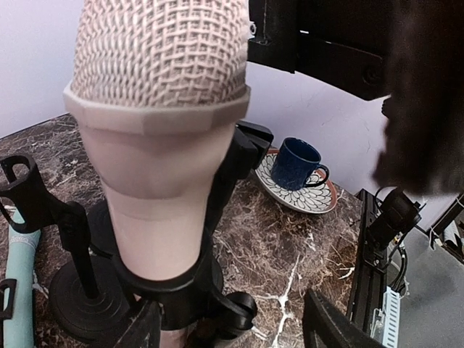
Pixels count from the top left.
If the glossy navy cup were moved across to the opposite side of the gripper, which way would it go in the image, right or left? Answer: left
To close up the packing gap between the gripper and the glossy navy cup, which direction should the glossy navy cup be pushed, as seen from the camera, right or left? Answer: left
